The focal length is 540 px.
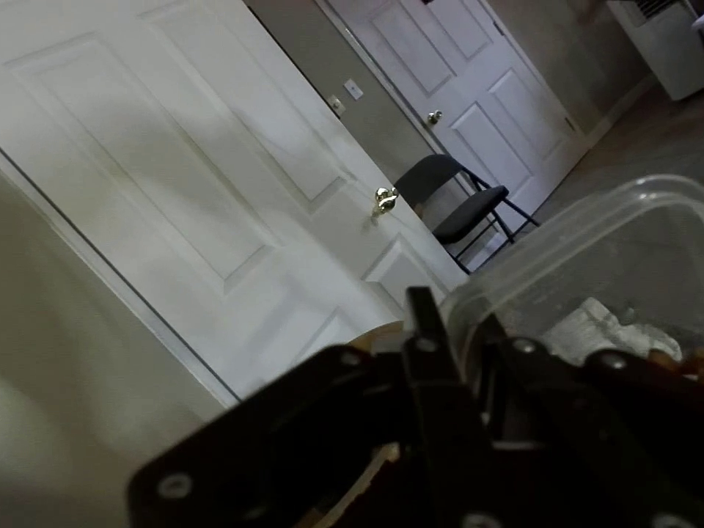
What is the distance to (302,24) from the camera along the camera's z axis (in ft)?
11.529

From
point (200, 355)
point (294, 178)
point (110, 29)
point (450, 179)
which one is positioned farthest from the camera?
point (450, 179)

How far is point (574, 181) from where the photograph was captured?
3.845m

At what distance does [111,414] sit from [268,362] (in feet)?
1.078

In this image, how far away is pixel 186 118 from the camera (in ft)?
3.996

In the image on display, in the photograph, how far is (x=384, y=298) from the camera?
141.3 centimetres

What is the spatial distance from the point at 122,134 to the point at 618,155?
3.409m

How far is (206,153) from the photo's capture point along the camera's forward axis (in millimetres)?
1220

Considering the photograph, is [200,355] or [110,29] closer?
[200,355]

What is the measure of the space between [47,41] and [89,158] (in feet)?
0.845

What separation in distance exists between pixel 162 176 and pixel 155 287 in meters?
0.251

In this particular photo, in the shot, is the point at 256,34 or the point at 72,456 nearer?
the point at 72,456

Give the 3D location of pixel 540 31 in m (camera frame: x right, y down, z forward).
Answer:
(1.421, -1.751, 4.087)

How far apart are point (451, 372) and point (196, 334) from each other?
38.78 inches

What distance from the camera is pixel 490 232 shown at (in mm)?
3600

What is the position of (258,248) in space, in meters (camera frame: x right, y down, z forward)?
(-0.213, -0.034, 1.221)

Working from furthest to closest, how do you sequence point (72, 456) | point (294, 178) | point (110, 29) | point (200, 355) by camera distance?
point (294, 178) → point (110, 29) → point (200, 355) → point (72, 456)

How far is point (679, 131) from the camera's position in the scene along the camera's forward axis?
318.6 cm

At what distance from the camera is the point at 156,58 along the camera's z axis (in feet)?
3.983

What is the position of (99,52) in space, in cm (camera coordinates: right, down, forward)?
(-52.8, -44.2, 112.1)

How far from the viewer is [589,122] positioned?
420.8 centimetres

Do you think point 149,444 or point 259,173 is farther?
point 259,173

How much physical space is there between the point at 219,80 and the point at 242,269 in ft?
1.632
